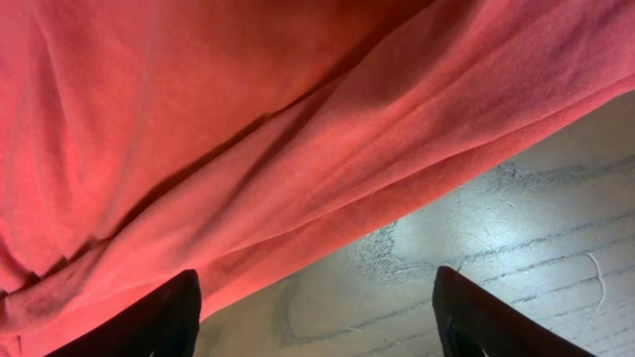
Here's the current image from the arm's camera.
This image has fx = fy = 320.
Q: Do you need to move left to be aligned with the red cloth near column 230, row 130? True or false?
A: True.
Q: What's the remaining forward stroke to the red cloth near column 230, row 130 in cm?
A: 9.0 cm.
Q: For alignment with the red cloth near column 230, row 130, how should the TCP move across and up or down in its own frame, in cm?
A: 4.4 cm to the left, 2.4 cm up.
